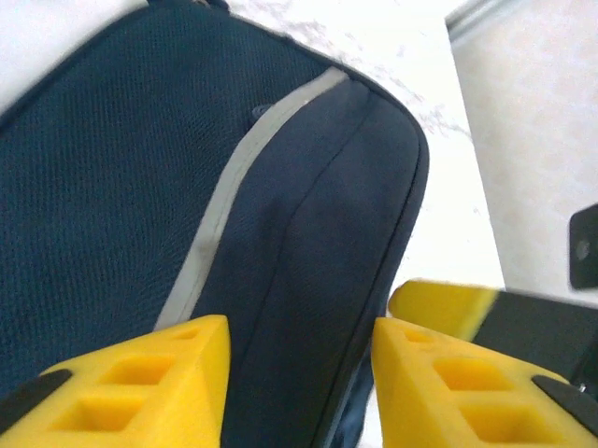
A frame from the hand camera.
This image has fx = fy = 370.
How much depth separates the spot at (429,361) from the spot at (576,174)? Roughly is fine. About 43 centimeters.
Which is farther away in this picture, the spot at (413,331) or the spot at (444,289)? The spot at (444,289).
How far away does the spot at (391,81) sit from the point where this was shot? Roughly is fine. About 48 centimeters.
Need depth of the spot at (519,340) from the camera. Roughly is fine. About 12 centimeters.
